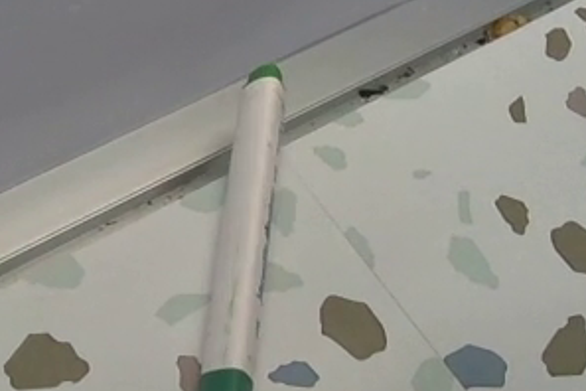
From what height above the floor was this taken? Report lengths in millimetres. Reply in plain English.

It's 178mm up.

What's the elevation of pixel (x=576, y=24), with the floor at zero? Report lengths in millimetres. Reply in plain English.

Its height is 0mm.

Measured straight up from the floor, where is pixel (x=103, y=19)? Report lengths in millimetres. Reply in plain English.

Its height is 28mm.

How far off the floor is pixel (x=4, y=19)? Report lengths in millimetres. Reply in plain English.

It's 40mm up.

